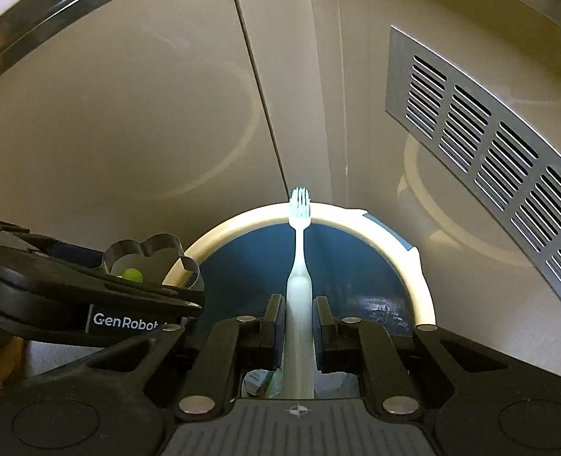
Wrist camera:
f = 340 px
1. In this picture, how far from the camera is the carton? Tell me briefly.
I can't spot any carton.
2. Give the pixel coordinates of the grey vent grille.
x=511, y=177
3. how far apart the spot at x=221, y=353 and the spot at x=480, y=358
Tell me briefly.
~2.4 inches
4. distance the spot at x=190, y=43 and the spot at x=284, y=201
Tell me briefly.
Estimated: 10.9 inches.
